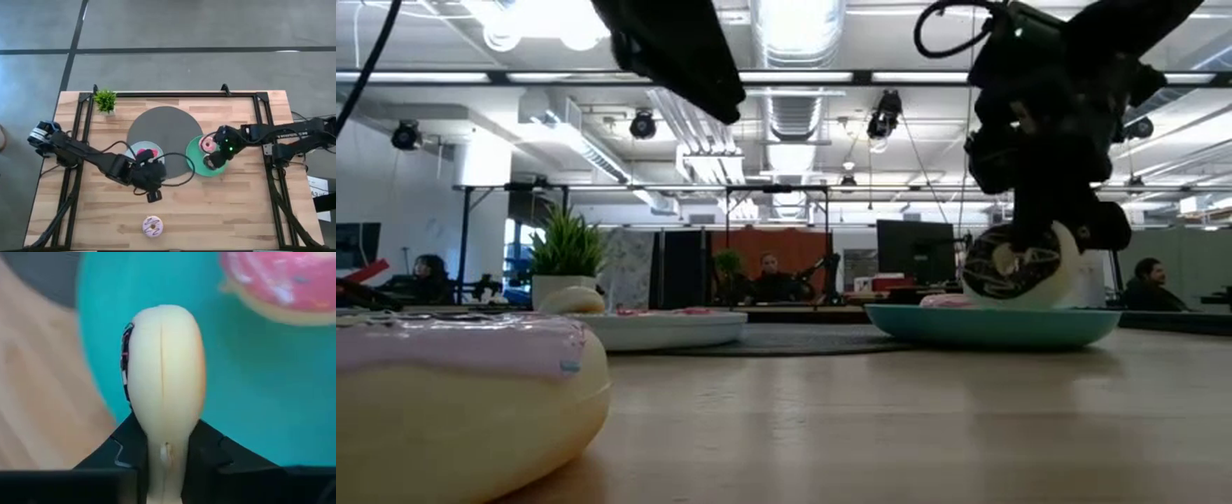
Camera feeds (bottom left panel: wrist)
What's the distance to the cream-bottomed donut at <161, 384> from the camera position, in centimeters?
7.5
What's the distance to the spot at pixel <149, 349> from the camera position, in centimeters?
7.6
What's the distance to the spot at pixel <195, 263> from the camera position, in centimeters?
15.4
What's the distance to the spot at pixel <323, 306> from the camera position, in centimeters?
10.4
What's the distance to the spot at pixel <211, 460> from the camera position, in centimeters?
6.6
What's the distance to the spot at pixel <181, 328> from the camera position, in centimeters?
8.0
